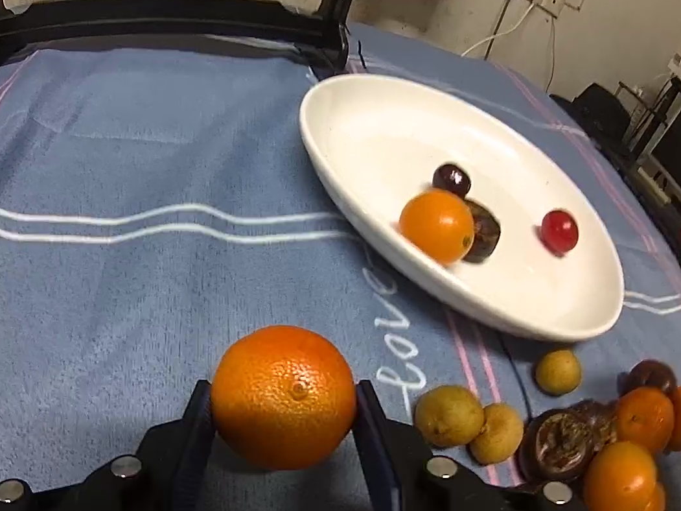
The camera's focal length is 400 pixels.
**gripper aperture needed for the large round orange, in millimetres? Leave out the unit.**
40

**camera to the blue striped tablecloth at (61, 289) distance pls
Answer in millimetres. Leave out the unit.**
153

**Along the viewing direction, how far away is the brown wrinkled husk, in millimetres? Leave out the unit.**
135

